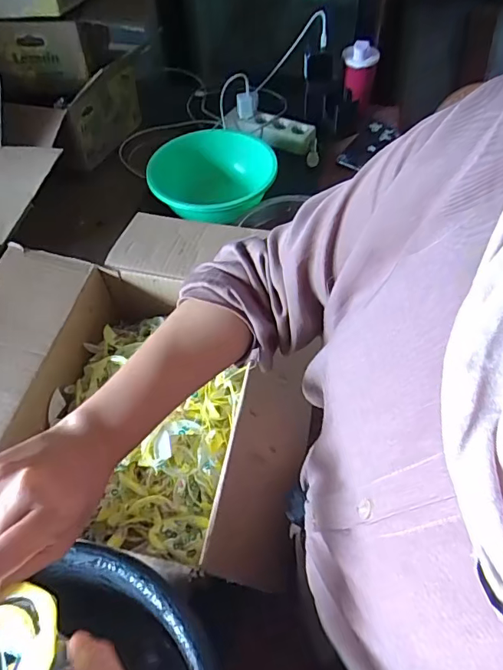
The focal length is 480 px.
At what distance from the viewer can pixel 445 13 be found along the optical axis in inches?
58.65

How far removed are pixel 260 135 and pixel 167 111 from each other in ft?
0.851

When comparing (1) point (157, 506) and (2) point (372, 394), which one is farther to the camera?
(1) point (157, 506)

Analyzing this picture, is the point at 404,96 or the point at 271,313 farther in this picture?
the point at 404,96

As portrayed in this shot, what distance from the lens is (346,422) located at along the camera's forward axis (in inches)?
11.40

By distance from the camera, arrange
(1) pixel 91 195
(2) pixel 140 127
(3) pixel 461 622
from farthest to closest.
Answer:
(2) pixel 140 127, (1) pixel 91 195, (3) pixel 461 622

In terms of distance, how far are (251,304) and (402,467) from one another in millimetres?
167

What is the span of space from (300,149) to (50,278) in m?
0.630

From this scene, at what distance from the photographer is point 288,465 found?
0.553m

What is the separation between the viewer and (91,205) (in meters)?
0.903

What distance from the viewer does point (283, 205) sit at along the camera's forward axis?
0.829 meters

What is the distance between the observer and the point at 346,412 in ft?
0.945

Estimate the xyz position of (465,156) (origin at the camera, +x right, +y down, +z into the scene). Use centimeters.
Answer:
(11.2, -9.4, 25.0)

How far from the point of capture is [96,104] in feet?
3.176

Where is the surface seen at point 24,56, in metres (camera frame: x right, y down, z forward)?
(-0.416, -0.512, 0.877)

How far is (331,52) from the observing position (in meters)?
1.050

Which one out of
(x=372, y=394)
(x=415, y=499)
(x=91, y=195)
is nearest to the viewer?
(x=415, y=499)

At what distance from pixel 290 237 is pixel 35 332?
15.27 inches

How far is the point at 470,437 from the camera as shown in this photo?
20.4 centimetres

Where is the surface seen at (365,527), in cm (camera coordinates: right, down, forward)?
(6.3, 10.7, 26.4)

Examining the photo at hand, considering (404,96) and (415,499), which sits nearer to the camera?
(415,499)

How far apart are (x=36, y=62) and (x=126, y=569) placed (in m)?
0.910

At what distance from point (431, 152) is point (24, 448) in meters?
0.286
